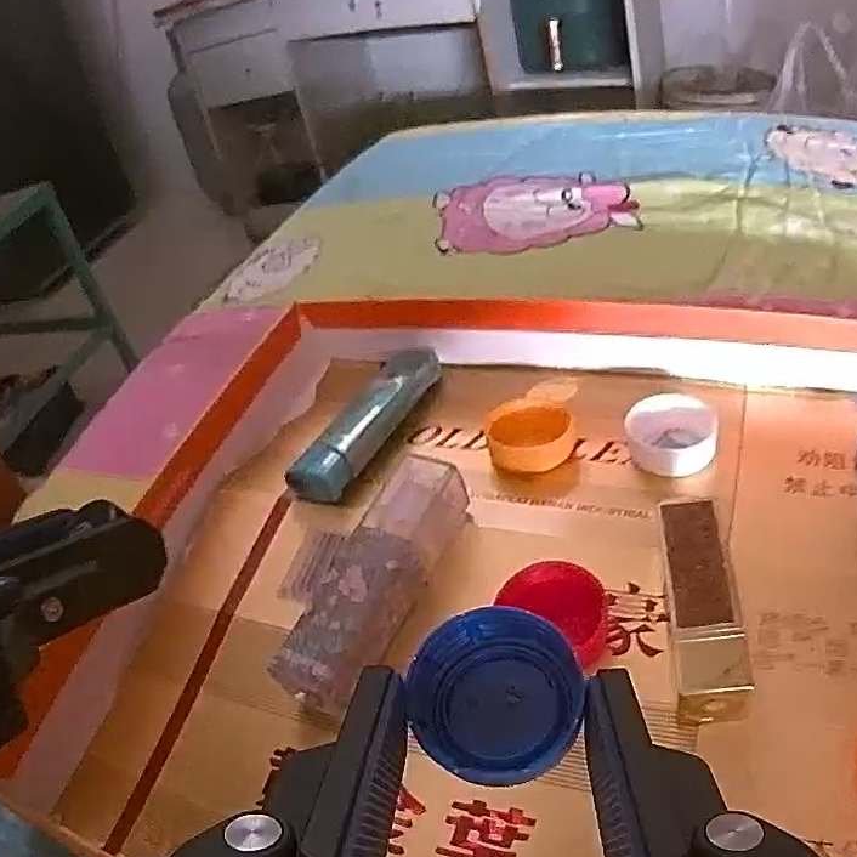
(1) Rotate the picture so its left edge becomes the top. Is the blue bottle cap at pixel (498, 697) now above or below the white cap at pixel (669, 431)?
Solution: above
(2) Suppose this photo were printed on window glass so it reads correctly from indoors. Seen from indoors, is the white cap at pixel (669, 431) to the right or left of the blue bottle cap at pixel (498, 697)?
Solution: right
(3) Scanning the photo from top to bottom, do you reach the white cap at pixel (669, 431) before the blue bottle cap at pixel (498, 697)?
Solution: yes
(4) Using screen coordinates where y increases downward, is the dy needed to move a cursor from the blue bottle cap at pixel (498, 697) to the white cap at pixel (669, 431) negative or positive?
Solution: negative
